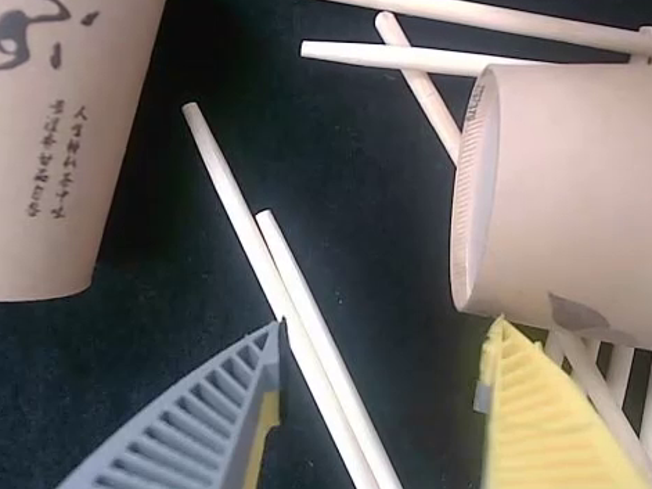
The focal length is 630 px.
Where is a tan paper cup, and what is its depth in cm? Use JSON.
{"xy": [634, 200], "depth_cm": 11.3}
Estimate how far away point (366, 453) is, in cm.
16.8
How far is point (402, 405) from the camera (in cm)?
17.2
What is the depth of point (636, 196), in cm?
11.3
